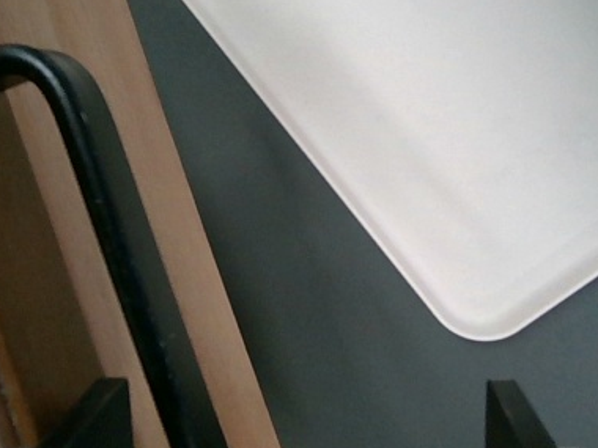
Need depth of the handle @ (103, 231) from the camera. Tell me briefly.
Seen from the camera, the handle @ (103, 231) lies at a depth of 15.2 cm.

What distance is the spot at (351, 321) from the camera at? Tell me briefly.
The spot at (351, 321) has a depth from the camera of 41.2 cm.

Find out if the spot at (494, 401) is farther than 9 cm from the camera
Yes

